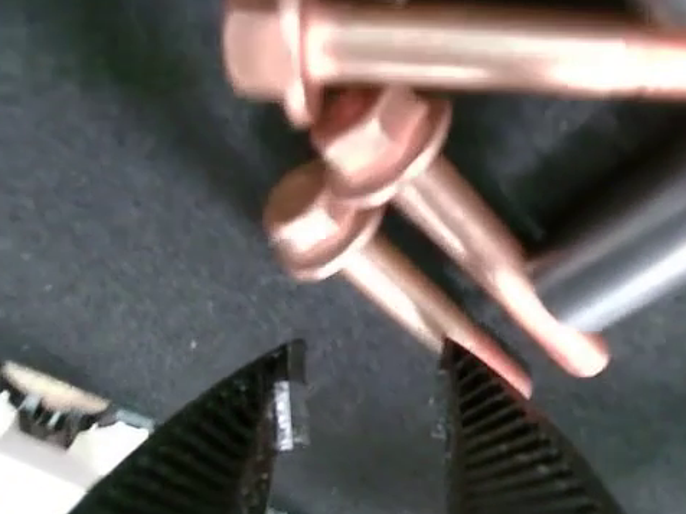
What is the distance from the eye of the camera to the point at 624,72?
7.4 centimetres

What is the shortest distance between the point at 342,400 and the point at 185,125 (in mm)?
80

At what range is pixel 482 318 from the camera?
4.97 inches

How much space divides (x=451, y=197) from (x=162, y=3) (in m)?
0.051

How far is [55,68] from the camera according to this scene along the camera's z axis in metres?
0.113

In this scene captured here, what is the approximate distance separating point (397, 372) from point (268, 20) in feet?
0.294

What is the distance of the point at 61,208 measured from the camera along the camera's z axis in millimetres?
140

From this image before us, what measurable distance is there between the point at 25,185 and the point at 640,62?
0.390 ft

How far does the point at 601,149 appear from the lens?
0.305 ft

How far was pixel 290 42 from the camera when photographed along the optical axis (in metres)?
0.078

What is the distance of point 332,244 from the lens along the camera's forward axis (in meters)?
0.104

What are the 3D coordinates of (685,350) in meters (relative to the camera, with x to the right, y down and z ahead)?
(0.061, 0.017, 0.114)

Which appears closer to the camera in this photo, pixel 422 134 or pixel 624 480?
pixel 422 134

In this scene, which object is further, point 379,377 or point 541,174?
point 379,377

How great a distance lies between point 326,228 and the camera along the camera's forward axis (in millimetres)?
103

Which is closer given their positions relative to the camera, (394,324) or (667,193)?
(667,193)

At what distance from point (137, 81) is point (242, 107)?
1.8cm

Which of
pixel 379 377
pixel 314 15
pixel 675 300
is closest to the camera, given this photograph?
pixel 314 15

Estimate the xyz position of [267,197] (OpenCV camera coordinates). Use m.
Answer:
(-0.014, -0.011, 0.120)

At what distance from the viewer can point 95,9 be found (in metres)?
0.102

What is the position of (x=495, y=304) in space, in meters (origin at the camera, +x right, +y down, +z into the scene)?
(0.029, 0.009, 0.122)

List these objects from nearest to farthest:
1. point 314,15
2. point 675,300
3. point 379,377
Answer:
point 314,15, point 675,300, point 379,377

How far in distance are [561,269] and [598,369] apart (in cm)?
2.7
